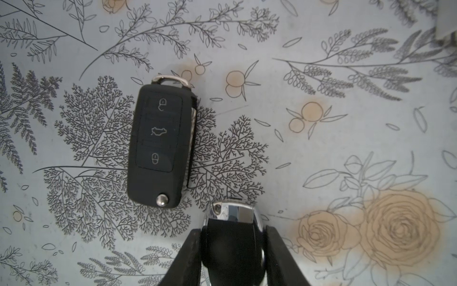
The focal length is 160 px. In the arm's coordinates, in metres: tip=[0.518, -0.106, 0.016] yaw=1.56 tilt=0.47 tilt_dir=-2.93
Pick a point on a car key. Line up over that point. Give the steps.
Car key: pixel (231, 214)
Where the gripper would land: (231, 235)
Gap right in the image ≈ 0.001 m
Gap up in the image ≈ 0.015 m
Image right, in the arm's axes = (cos(yaw), sin(yaw)) = (cos(1.56), sin(1.56)) = (0.011, 1.000)
Image up, in the arm's axes = (-sin(yaw), cos(yaw)) = (-1.000, 0.011)
Move = gap right · image right + gap up · image up = 0.001 · (0.011, 1.000) + 0.015 · (-1.000, 0.011) = (-0.015, 0.001) m
Goal = tip + move = (0.518, -0.106) + (-0.015, 0.001) = (0.503, -0.105) m
Distance to move = √((-0.015)² + 0.001²) = 0.015 m
Already lined up (within 0.02 m)? 0.015 < 0.02, so yes
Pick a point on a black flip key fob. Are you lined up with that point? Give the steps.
Black flip key fob: pixel (159, 143)
Where the gripper would land: (231, 235)
Gap right in the image ≈ -0.036 m
Gap up in the image ≈ 0.052 m
Image right, in the arm's axes = (cos(yaw), sin(yaw)) = (cos(1.56), sin(1.56)) = (0.011, 1.000)
Image up, in the arm's axes = (-sin(yaw), cos(yaw)) = (-1.000, 0.011)
Move = gap right · image right + gap up · image up = -0.036 · (0.011, 1.000) + 0.052 · (-1.000, 0.011) = (-0.052, -0.035) m
Goal = tip + move = (0.518, -0.106) + (-0.052, -0.035) = (0.466, -0.141) m
Distance to move = √((-0.052)² + (-0.035)²) = 0.063 m
Lined up (within 0.02 m)? 0.063 ≥ 0.02, so no
